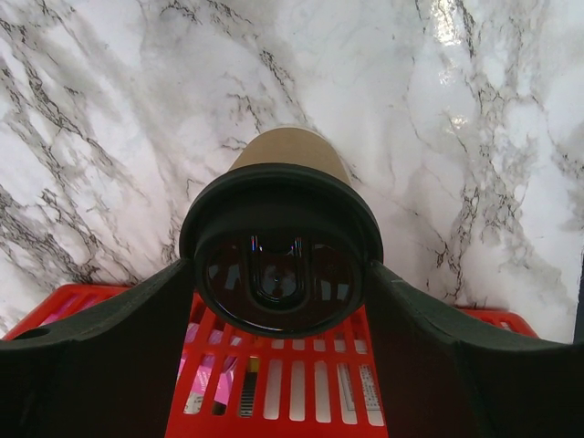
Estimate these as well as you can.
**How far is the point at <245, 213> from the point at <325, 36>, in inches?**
4.6in.

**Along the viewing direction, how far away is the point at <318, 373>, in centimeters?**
22.8cm.

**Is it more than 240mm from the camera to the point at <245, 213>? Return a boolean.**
False

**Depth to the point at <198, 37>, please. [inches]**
7.5in.

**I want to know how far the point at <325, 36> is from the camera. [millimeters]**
188mm.

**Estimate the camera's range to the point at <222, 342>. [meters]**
0.244m.

